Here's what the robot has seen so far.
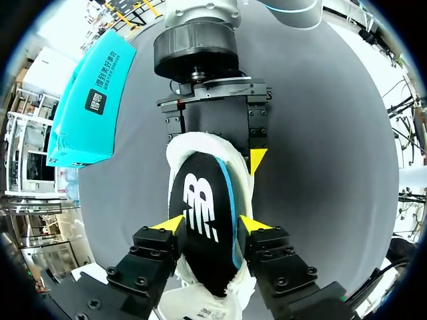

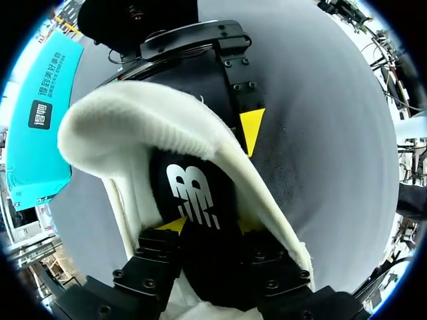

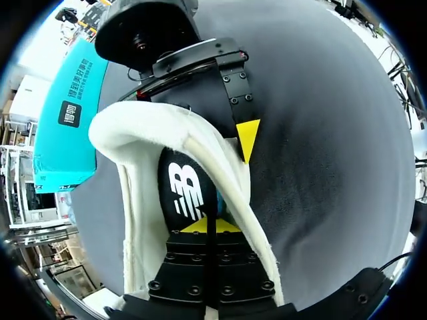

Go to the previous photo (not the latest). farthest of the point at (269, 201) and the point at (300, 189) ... the point at (300, 189)
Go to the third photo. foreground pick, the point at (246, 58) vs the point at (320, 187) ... the point at (246, 58)
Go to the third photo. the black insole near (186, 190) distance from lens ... 11 centimeters
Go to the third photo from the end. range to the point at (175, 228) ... 9 centimeters
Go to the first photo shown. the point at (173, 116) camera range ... 16 centimeters
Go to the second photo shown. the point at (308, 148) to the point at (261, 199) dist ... 10 centimeters
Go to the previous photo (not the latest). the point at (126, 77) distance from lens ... 9 centimeters
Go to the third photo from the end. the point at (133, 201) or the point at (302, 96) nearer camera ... the point at (302, 96)
